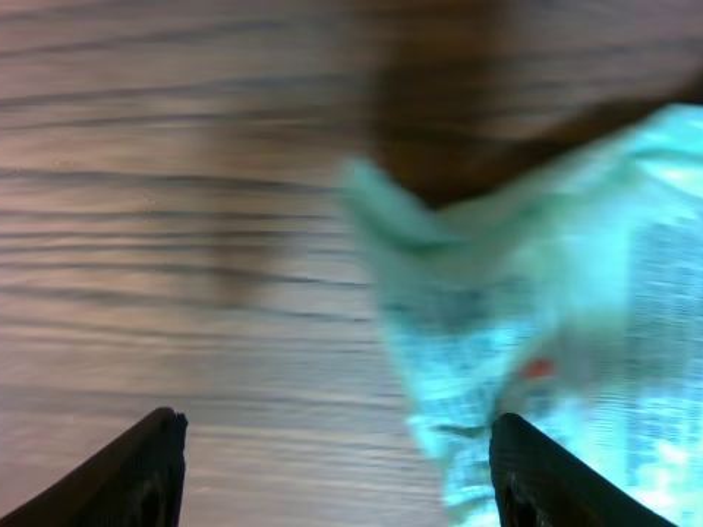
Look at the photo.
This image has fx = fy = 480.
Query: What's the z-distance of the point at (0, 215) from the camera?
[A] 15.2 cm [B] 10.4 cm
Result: [B] 10.4 cm
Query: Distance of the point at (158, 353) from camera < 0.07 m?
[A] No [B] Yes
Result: [A] No
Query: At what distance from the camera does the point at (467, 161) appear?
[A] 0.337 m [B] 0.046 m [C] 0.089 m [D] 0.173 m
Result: [C] 0.089 m
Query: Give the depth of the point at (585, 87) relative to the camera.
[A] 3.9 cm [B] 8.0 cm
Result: [B] 8.0 cm
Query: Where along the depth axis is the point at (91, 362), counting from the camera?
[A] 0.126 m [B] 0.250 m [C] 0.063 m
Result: [A] 0.126 m
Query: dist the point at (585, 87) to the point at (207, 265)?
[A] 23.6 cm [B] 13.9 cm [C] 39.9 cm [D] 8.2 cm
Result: [D] 8.2 cm
